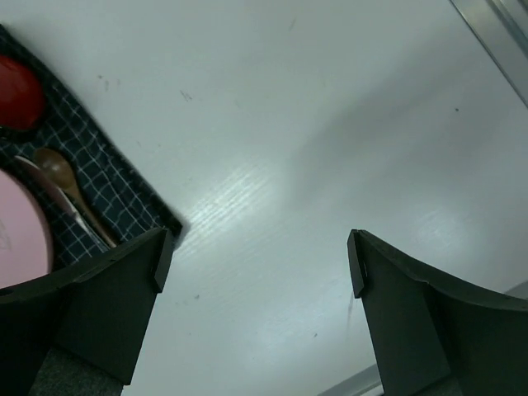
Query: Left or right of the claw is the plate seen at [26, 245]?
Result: Left.
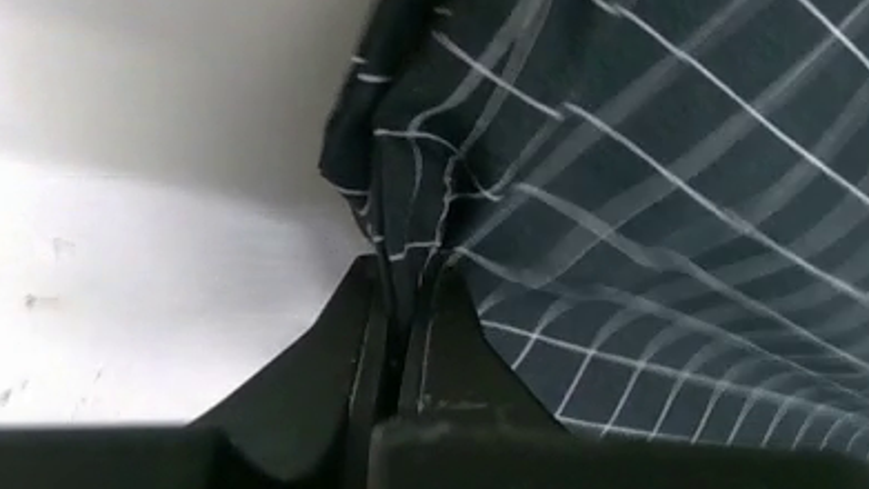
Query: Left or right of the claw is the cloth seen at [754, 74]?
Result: Right.
